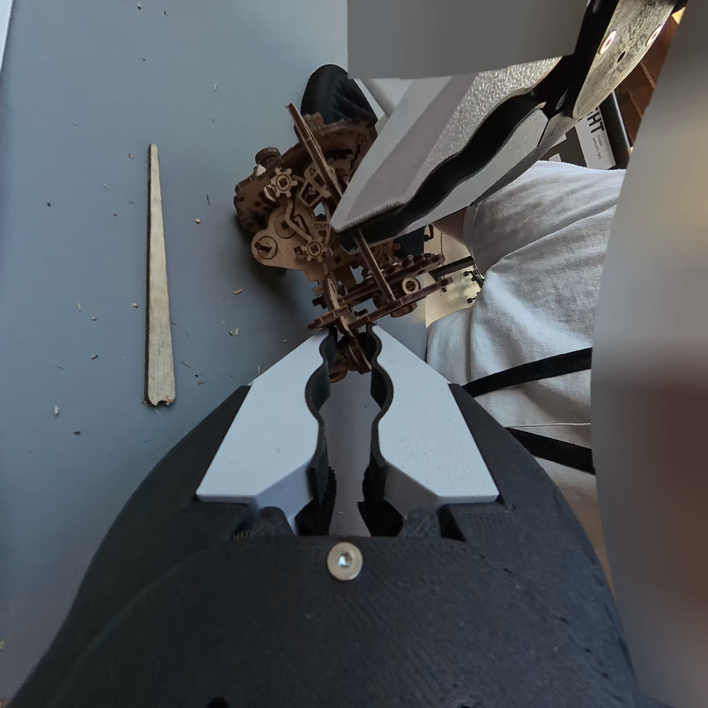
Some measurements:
* **depth at the spot at pixel (x=152, y=113):** 12.5 cm
* **point-to-point distance the spot at pixel (x=47, y=453)–the spot at pixel (x=431, y=332):** 32.1 cm
* **the spot at pixel (x=544, y=375) depth value:** 24.2 cm
